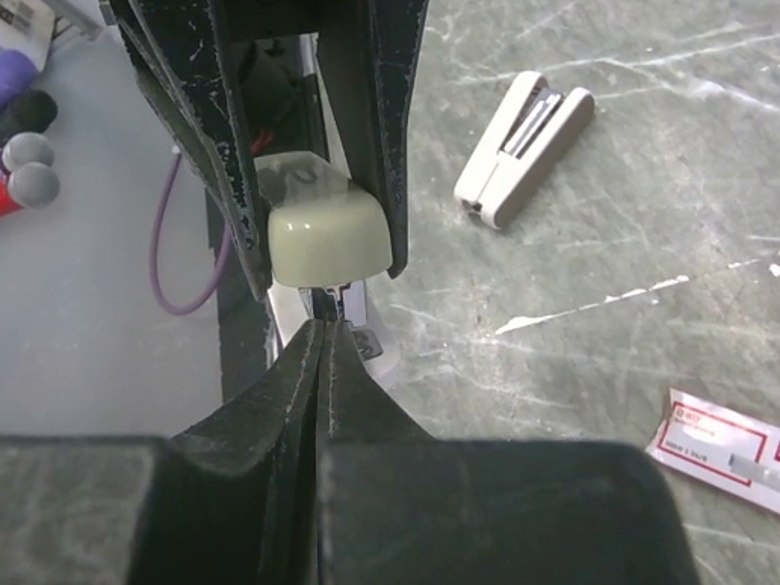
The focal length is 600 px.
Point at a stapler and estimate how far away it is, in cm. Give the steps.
Pixel: (544, 151)
Edge pixels: (482, 218), (557, 91)
Size in pixels = sqrt((557 - 482)**2 + (218 - 91)**2) = 147 px
Real size ~ 9.7 cm
Depth = focal length * real size / size in pixels = 600 * 9.7 / 147 = 39.6 cm
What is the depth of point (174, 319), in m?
0.520
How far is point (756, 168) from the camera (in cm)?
33.6
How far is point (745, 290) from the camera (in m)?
0.321
